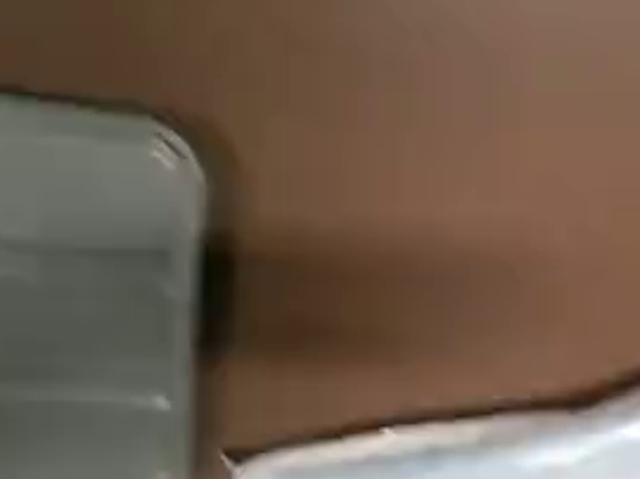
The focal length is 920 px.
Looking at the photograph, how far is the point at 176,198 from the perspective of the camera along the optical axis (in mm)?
288

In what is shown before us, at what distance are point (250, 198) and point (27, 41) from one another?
0.070 meters

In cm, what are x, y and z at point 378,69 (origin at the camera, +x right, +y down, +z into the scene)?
(1.8, -4.8, 27.4)

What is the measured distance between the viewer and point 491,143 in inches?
11.10

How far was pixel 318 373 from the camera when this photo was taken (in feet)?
1.027

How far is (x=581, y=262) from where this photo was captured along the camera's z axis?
0.298 metres

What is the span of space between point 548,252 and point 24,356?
0.169m

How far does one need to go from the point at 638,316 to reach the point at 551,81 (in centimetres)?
8.9

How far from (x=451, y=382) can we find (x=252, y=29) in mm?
132

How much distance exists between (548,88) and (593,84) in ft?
0.046

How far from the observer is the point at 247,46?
0.891ft

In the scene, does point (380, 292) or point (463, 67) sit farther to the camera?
point (380, 292)

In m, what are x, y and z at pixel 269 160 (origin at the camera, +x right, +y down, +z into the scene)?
(-0.014, -0.023, 0.284)

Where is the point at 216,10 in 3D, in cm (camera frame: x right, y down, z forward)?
(-2.6, -6.1, 26.8)

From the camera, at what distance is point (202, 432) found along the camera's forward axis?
0.322 metres

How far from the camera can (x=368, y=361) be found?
1.022 feet

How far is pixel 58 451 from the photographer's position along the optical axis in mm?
322

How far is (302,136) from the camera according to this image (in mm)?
281

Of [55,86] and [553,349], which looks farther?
[553,349]

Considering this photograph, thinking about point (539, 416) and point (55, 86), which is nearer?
point (55, 86)
